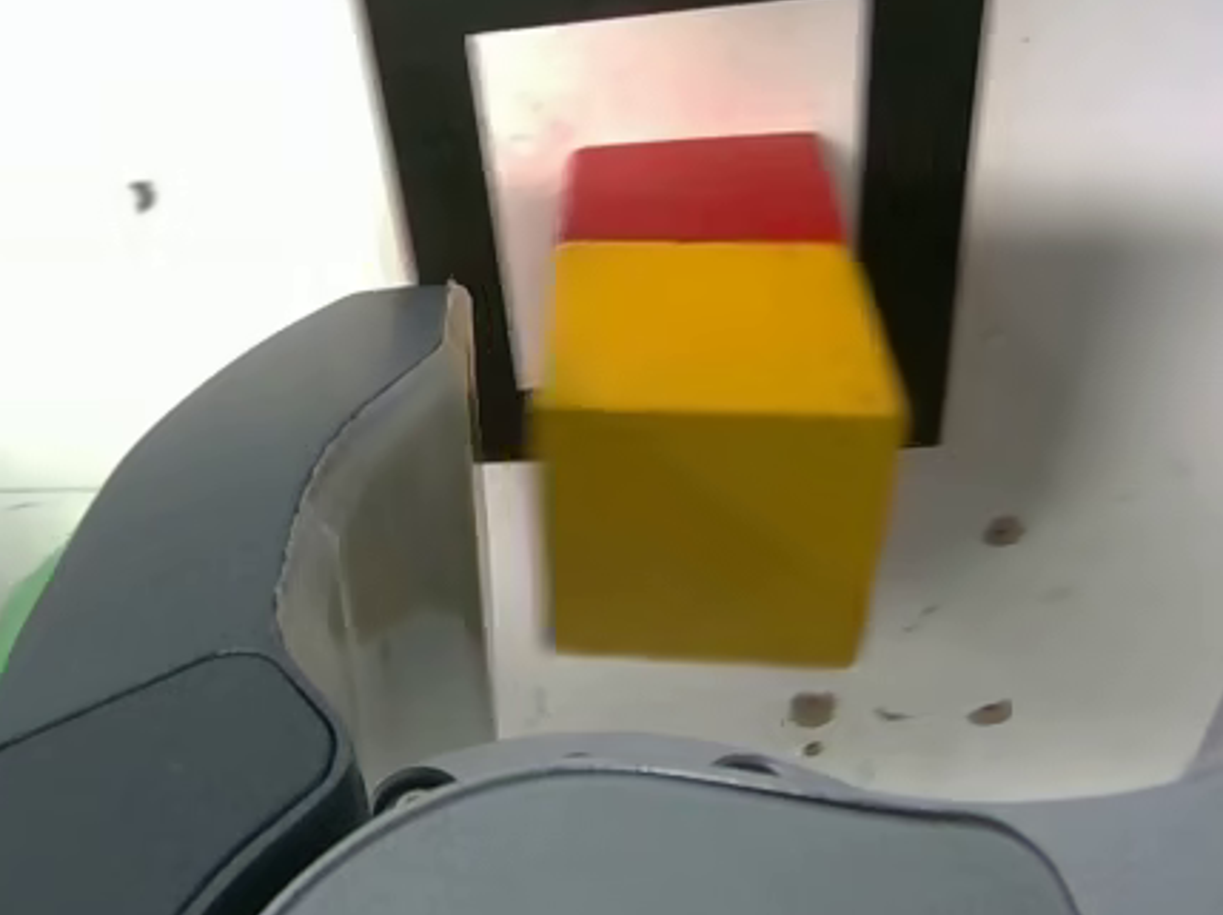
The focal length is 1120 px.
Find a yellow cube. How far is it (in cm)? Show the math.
Location: (722, 420)
Endpoints: (540, 454), (896, 454)
Size in pixels = 896 - 540 = 356 px
Actual size: about 3.9 cm
Depth = focal length * actual size / size in pixels = 1120 * 3.9 / 356 = 12.3 cm
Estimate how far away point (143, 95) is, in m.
0.196
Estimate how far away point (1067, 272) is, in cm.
19.1
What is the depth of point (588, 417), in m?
0.124
